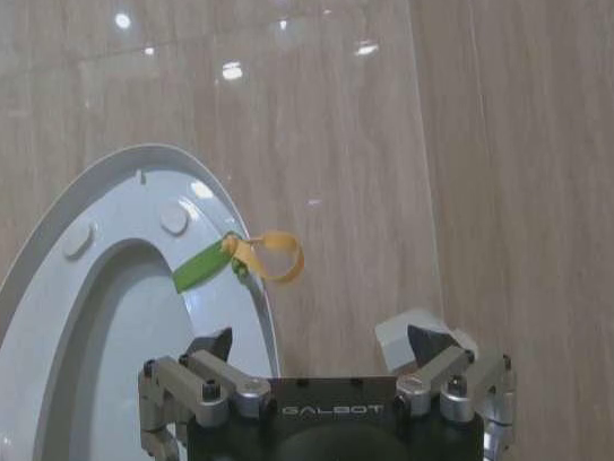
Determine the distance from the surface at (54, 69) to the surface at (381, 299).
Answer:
753 mm
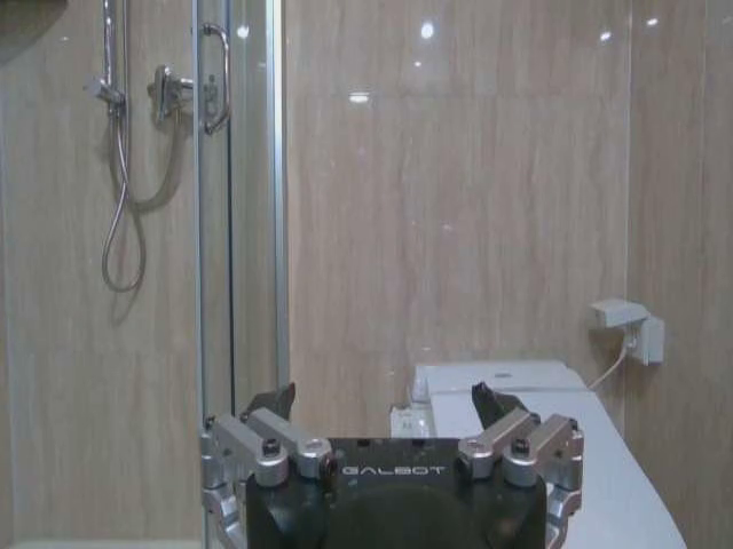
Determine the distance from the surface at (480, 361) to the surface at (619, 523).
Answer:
483 mm
